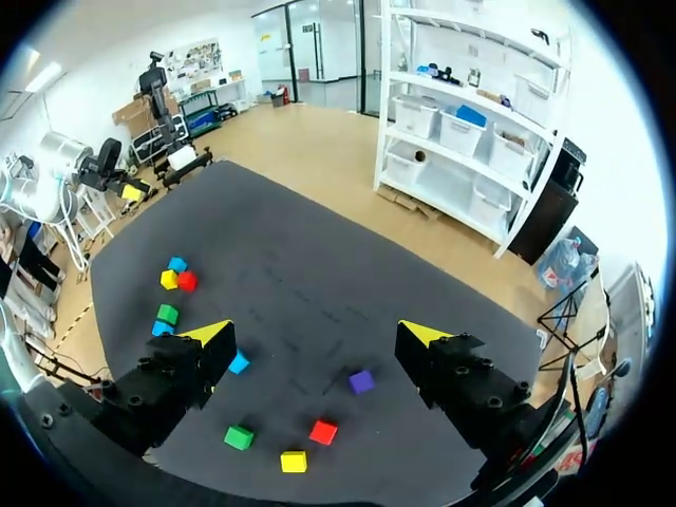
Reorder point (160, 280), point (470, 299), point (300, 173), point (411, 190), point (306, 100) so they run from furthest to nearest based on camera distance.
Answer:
point (306, 100), point (300, 173), point (411, 190), point (160, 280), point (470, 299)

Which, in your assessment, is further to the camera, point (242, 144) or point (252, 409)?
point (242, 144)

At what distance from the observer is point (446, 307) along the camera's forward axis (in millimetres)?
365

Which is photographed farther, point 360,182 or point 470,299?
point 360,182

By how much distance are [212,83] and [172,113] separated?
3.427 feet

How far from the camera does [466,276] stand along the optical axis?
118.3 centimetres

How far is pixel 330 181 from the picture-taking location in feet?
6.058

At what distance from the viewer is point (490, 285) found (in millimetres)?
1114

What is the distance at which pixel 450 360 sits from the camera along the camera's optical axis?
0.062 metres

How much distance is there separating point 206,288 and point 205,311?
5.2cm

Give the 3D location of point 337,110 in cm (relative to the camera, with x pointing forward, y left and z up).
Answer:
(311.8, -22.2, 218.3)

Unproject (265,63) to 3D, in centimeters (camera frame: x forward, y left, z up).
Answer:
(311.0, 110.8, 348.9)

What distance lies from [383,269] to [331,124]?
2.846 m

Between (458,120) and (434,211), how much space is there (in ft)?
2.332

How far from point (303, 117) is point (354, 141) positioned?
1.128 meters

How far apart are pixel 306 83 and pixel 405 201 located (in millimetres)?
3055

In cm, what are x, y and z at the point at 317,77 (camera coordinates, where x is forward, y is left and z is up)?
(293.3, 10.3, 279.2)

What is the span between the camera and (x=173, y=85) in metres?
2.158

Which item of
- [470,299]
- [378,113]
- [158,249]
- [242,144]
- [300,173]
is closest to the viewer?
[470,299]

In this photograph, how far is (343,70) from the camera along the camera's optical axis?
105.14 inches

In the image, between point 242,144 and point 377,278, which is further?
point 242,144

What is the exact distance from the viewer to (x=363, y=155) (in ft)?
6.920

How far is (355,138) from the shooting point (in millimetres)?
2380
